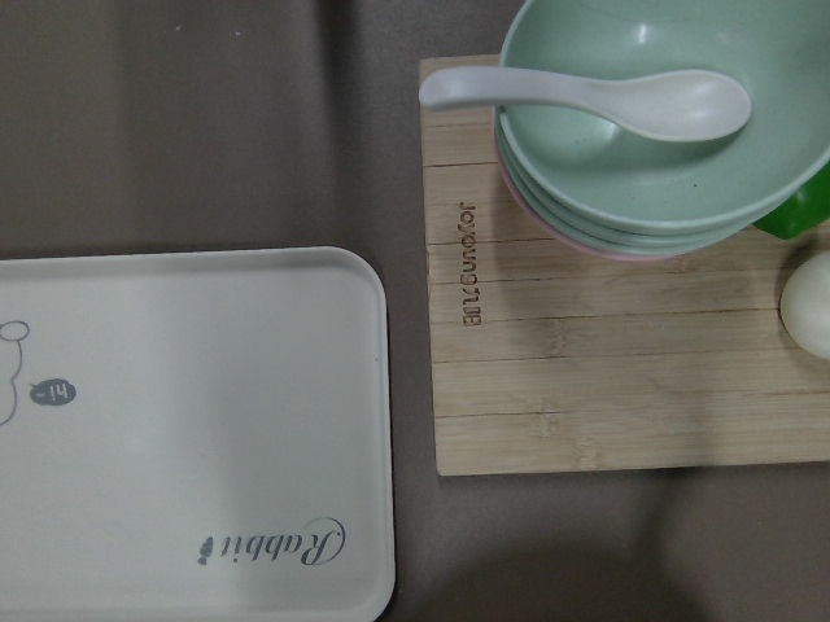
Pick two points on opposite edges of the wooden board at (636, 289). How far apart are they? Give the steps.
Real size ≈ 19.7 cm
Edge pixels: (429, 296), (782, 285)
Size in the image = √((782 - 429)² + (296 - 285)²) = 353 px
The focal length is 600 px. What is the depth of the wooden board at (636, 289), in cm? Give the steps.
Depth = focal length × real size / size in the image = 600 × 19.7 / 353 = 33.5 cm
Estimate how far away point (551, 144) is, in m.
0.276
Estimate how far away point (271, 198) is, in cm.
36.2
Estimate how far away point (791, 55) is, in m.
0.248
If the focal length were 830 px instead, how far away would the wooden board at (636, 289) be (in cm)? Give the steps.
Depth = focal length × real size / size in the image = 830 × 19.7 / 353 = 46.3 cm
